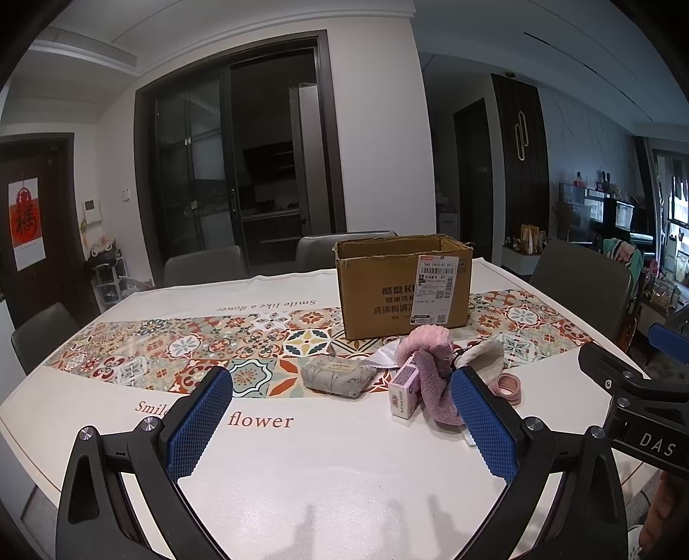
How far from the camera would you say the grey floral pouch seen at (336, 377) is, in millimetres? Somewhere near 330 mm.
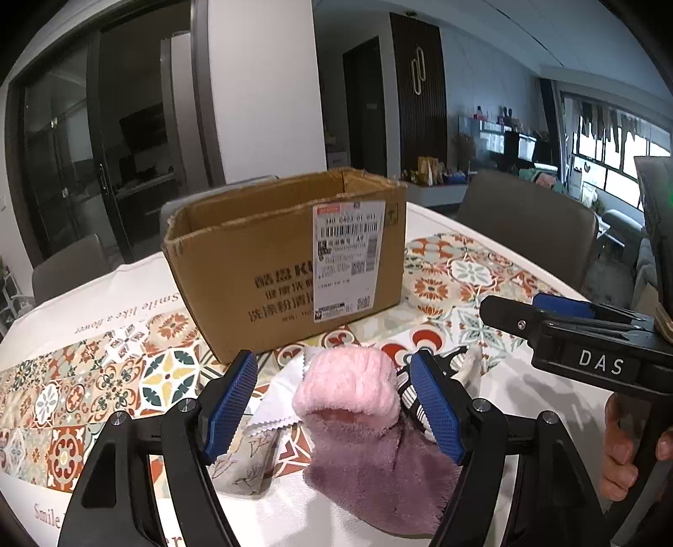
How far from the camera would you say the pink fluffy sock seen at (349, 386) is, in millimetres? Somewhere near 153 mm.
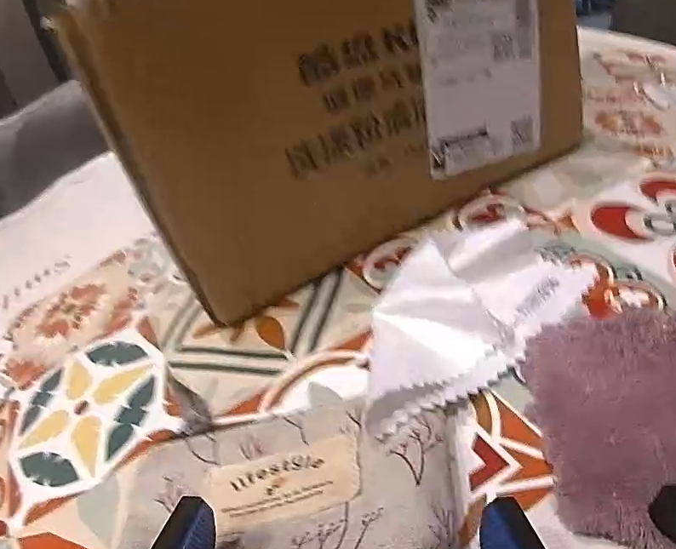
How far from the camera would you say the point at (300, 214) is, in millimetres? Somewhere near 210 mm.
